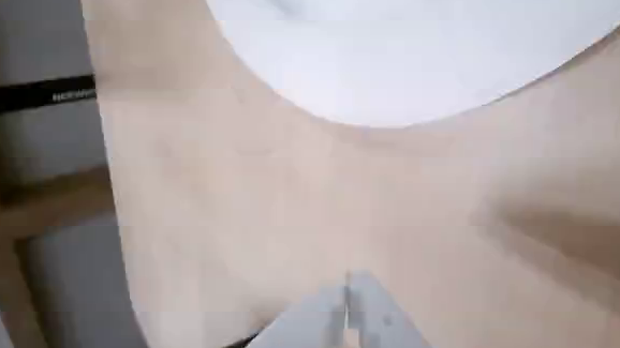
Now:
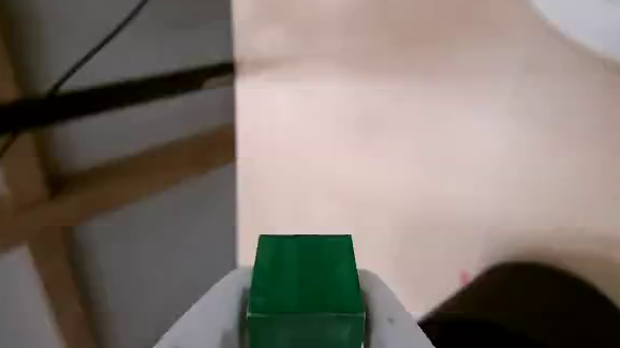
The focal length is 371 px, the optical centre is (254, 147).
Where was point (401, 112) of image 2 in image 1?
[182, 138]
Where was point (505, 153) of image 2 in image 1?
[254, 191]
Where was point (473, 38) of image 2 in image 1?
[212, 52]
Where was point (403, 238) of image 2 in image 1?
[208, 284]
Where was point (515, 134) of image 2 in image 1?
[257, 168]
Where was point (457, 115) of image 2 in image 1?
[216, 143]
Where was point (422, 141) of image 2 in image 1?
[200, 173]
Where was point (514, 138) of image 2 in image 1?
[257, 173]
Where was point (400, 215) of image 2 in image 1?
[202, 258]
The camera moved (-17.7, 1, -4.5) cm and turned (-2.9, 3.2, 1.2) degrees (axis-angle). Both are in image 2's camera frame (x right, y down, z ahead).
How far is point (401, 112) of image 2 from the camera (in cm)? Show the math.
Match in image 1: (182, 138)
Lens distortion: small
With the camera's turn undone = (182, 138) rotated by (2.9, -3.2, -1.2) degrees = (160, 121)
Shift in x = 160 − 401 = -241 px
Pixels from centre = 160 − 254 = -94 px
Depth = (focal length × move right − pixels from centre × move ahead) / shift = (371 × (-17.7) − (-94) × (-4.5)) / (-241) = (-6566.7 − 423) / (-241) = -6989.7 / (-241) = 29.0 cm
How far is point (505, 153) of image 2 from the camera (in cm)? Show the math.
Match in image 1: (254, 191)
Lens distortion: small
With the camera's turn undone = (254, 191) rotated by (2.9, -3.2, -1.2) degrees = (234, 172)
Shift in x = 234 − 505 = -271 px
Pixels from centre = 234 − 254 = -20 px
Depth = (focal length × move right − pixels from centre × move ahead) / shift = (371 × (-17.7) − (-20) × (-4.5)) / (-271) = (-6566.7 − 90) / (-271) = -6656.7 / (-271) = 24.6 cm
